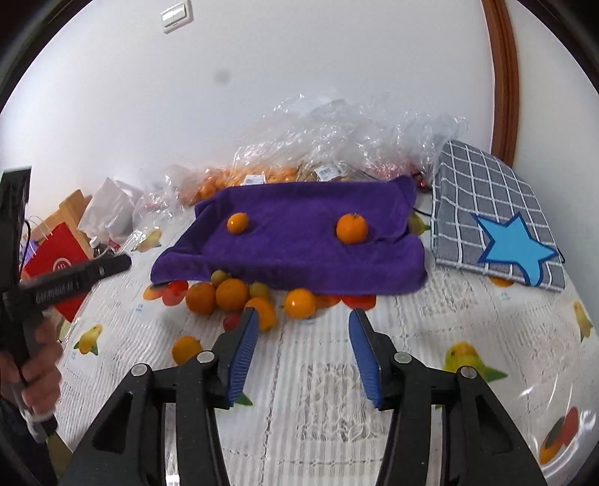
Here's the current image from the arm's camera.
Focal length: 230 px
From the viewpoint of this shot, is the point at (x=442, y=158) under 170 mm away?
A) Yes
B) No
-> B
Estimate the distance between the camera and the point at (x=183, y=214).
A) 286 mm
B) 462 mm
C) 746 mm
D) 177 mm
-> B
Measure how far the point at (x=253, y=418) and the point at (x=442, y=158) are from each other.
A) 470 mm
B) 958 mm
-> A
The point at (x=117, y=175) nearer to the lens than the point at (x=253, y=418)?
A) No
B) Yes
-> A
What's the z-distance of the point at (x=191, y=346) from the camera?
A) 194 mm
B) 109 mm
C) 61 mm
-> A
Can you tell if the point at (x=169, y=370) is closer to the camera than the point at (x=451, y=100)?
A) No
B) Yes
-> B
